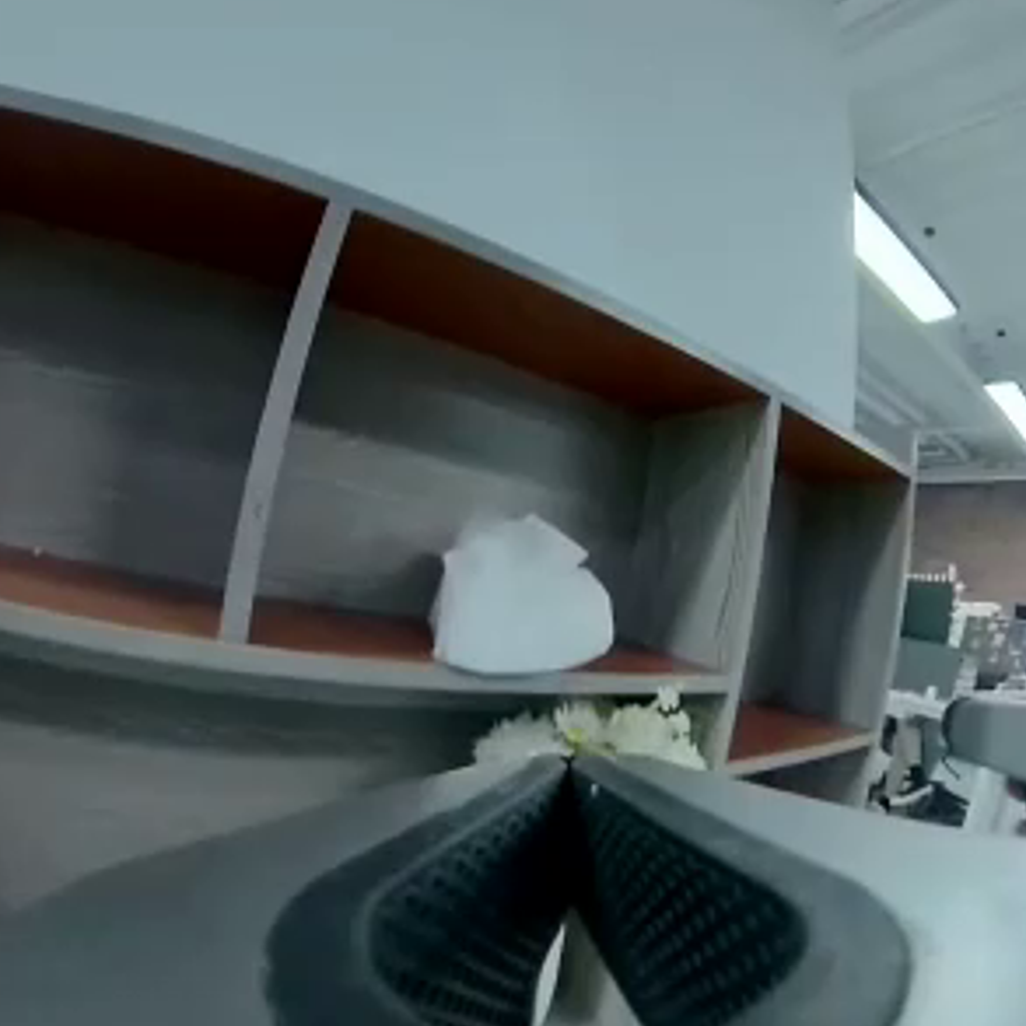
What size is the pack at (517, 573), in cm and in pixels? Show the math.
True size ≈ 8.0 cm
Opposite edges: (513, 520), (525, 673)
Size in pixels = √((525 - 513)² + (673 - 520)²) = 153 px
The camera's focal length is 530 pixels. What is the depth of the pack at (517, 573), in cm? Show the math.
Depth = focal length · true size / size in pixels = 530 · 8.0 / 153 = 27.7 cm
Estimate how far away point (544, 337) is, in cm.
33.6
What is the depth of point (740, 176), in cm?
55.3
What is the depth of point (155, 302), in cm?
26.8
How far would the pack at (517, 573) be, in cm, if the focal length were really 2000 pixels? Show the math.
Depth = focal length · true size / size in pixels = 2000 · 8.0 / 153 = 104.6 cm
